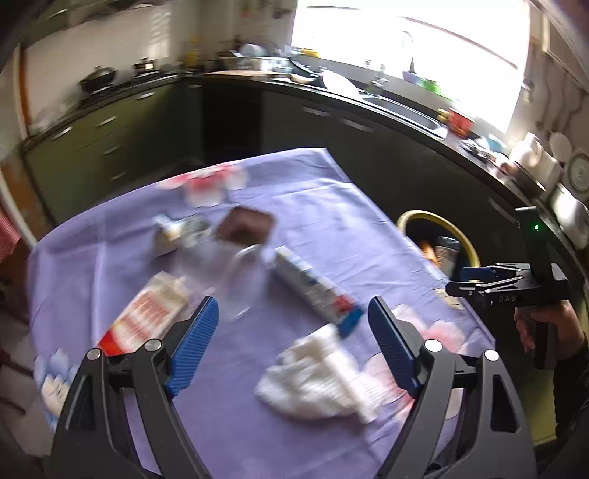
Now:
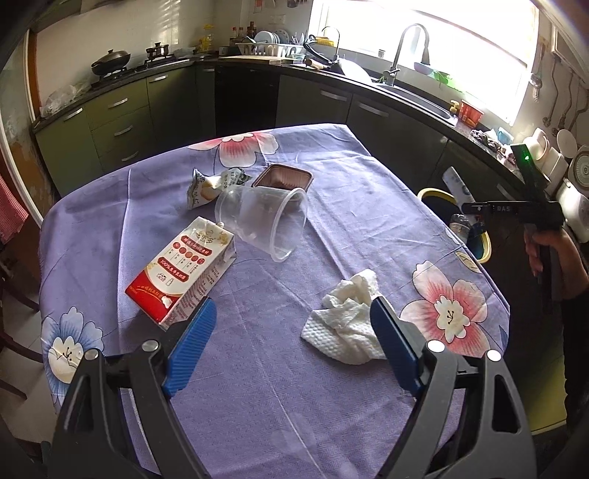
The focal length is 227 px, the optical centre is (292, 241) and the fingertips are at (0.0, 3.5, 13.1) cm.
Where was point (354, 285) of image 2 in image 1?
[311, 344]
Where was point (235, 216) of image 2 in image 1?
[195, 269]
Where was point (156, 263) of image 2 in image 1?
[122, 320]
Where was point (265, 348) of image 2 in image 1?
[221, 402]
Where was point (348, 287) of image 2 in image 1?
[304, 347]
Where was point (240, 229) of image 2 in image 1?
[200, 283]
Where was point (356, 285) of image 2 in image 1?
[313, 344]
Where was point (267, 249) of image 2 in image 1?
[224, 305]
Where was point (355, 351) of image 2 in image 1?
[310, 408]
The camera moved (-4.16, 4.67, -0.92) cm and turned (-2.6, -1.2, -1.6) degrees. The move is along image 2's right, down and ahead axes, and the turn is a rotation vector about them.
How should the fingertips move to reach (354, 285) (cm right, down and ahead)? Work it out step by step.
Match in image 1: (311, 344)
Lens distortion: too large to triangulate
Estimated depth ≈ 21.4 cm
Right of the camera ≈ 6.1 cm
Down from the camera ≈ 4.3 cm
From the fingertips = (right, down, depth) - fingertips = (6.1, 4.3, 21.4) - (0.0, 3.5, 13.1) = (6.1, 0.8, 8.3) cm
Between the fingers? no
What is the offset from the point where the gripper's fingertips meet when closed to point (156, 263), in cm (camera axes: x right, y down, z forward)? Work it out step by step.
Match in image 1: (122, 320)
Lens distortion: too large to triangulate
Estimated depth ≈ 18.5 cm
Right of the camera ≈ -12.7 cm
Down from the camera ≈ 2.1 cm
From the fingertips = (right, down, depth) - fingertips = (-12.7, 2.1, 18.5) - (0.0, 3.5, 13.1) = (-12.7, -1.4, 5.4) cm
Between the fingers? no
